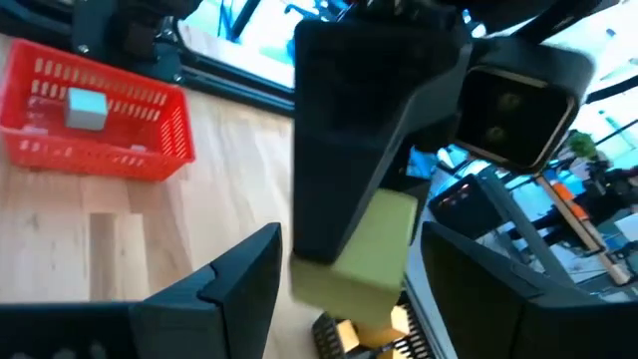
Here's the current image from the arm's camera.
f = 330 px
Under 46 centimetres from my fingertips to the black basket at column 326, row 327? Return a boolean. Answer: True
up or down, end-effector frame, gripper line to the light green block, how far
In cm, please. Leave out the unit. Positive means up. Answer: -1.0
Lateral offset, tool tip to the light green block, in cm? Leave out the unit. Positive means right. Answer: -0.2
